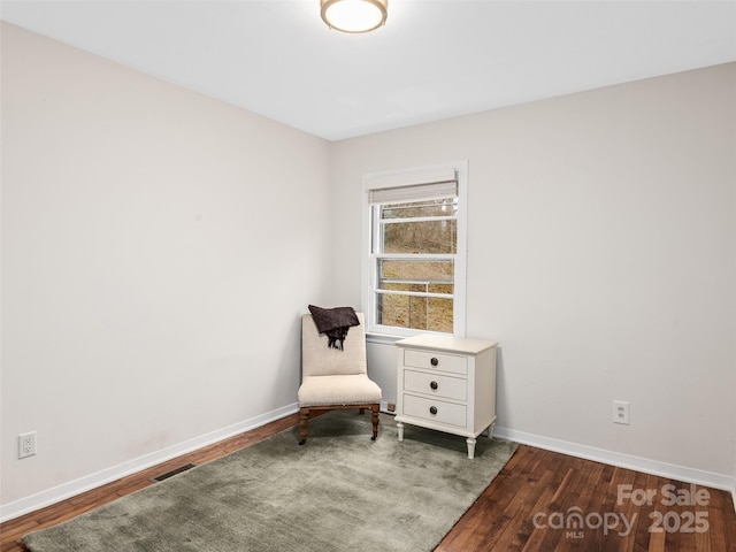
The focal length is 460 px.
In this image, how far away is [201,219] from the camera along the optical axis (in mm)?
3225

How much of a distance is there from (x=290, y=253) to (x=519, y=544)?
2.69 metres

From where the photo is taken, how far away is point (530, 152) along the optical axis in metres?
3.29

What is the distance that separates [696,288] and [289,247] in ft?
9.53

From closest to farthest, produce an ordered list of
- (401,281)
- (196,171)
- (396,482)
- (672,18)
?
(672,18) → (396,482) → (196,171) → (401,281)

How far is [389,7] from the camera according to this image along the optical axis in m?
2.11

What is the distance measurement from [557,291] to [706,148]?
46.8 inches

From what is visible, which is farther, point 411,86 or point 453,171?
point 453,171

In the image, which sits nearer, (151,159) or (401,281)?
(151,159)

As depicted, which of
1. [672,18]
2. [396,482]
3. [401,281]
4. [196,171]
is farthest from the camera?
[401,281]

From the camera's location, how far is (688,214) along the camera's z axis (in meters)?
2.73

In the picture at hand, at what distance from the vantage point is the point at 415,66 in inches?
107

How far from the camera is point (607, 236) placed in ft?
9.80

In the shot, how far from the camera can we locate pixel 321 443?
10.7 ft

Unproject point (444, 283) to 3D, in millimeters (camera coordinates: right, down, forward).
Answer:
(633, 62, 3809)

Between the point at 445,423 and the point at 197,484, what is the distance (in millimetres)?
1614

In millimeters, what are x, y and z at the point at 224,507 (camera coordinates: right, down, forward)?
(-750, 1213, 2408)

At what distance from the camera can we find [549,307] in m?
3.21

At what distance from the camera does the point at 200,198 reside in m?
3.21

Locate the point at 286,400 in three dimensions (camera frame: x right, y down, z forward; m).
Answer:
(-0.70, 1.07, 3.95)

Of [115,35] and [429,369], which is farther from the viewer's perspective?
[429,369]

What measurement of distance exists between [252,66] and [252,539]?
2.54 metres

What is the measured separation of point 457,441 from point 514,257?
4.58 feet
